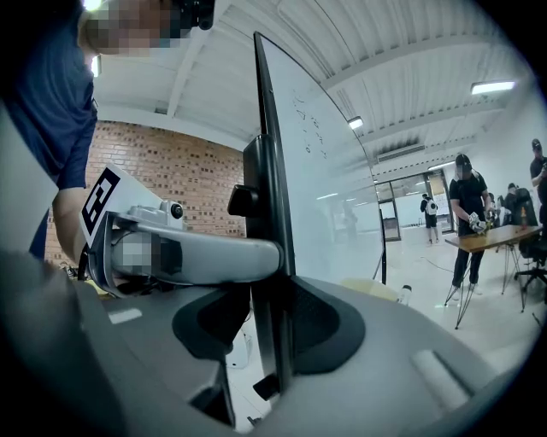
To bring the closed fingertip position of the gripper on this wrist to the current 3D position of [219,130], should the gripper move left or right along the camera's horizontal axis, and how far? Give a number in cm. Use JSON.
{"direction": "left", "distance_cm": 82.2}

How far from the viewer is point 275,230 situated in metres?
0.09

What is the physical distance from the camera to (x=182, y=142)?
1.25m

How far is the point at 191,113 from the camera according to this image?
1316 millimetres

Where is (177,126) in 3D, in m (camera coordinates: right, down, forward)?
(-1.223, -1.129, 1.202)

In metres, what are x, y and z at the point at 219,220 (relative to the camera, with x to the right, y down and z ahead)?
(-0.675, 0.062, 1.514)

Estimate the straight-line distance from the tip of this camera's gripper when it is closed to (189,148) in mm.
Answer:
1818

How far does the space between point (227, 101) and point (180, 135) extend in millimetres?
757

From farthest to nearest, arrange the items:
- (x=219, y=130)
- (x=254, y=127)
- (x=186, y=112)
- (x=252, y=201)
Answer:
(x=254, y=127)
(x=219, y=130)
(x=186, y=112)
(x=252, y=201)

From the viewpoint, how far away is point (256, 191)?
0.10 m

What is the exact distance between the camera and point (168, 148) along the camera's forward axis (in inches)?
44.75

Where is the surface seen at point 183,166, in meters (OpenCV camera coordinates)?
(-1.050, -0.567, 1.258)

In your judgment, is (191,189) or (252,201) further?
(191,189)

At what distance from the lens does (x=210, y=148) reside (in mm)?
1522

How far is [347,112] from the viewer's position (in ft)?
5.13

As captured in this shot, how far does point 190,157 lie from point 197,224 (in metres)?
0.83

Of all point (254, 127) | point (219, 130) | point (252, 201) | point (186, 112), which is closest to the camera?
point (252, 201)

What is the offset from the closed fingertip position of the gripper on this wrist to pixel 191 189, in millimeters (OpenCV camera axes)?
(-943, -349, 1204)

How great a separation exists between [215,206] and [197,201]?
0.732 feet

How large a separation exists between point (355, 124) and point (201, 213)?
2341mm

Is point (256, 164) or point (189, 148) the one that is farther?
point (189, 148)

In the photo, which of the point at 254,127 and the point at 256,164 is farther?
the point at 254,127

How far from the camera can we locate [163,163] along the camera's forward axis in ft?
3.62

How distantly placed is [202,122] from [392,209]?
5.84 metres

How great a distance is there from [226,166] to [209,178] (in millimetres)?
323

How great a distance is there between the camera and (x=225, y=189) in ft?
5.31
